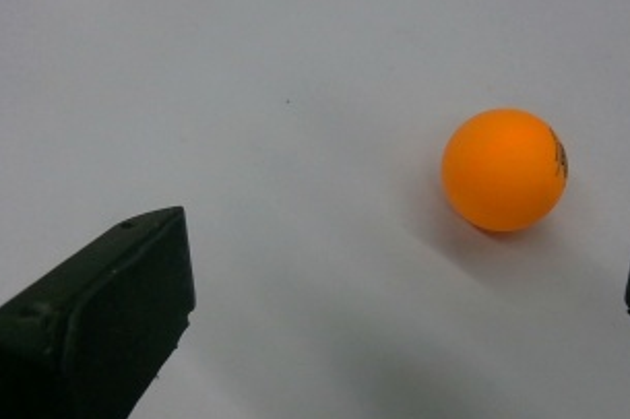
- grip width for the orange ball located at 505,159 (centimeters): 3.8
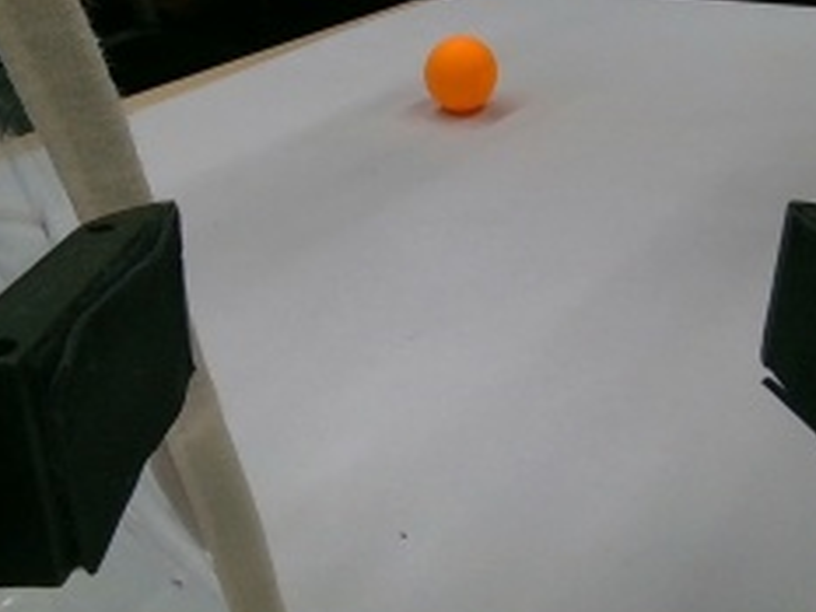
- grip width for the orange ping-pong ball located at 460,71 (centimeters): 3.8
